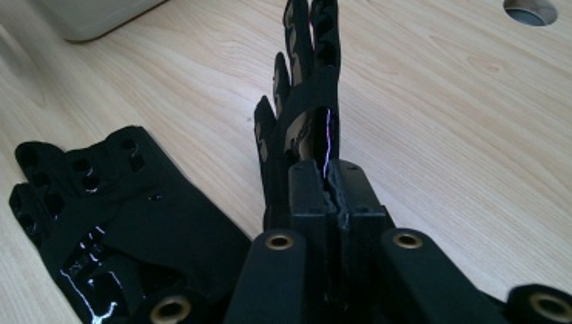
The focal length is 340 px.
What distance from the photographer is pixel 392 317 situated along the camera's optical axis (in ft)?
0.220

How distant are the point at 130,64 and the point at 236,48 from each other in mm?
95

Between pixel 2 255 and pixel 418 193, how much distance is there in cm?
27.6

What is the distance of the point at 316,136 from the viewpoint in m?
0.132

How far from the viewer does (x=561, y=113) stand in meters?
0.257

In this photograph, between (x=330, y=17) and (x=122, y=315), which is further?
(x=122, y=315)

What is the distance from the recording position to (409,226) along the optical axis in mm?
217

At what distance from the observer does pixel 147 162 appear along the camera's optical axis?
0.772ft

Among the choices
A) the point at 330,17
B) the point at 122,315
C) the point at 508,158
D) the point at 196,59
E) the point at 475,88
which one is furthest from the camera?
the point at 196,59

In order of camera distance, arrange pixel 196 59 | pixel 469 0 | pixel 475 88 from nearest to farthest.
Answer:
pixel 475 88 → pixel 196 59 → pixel 469 0

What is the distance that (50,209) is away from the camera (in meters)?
0.216

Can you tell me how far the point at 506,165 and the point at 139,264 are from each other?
0.834 ft

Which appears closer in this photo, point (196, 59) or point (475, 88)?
point (475, 88)

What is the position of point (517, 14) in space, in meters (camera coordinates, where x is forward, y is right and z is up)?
(0.330, 0.234, 0.149)

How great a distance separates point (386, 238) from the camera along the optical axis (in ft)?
0.231

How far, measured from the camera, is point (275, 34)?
1.033ft

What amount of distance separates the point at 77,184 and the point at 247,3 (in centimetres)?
23.2

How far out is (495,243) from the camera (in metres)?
0.210

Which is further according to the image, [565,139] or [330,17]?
[565,139]

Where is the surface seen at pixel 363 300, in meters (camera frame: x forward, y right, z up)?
(0.080, 0.019, -0.033)

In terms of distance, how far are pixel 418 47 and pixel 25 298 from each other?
0.347 metres

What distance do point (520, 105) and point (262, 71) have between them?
0.213 meters

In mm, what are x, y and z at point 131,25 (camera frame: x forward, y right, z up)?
(328, -149, 132)
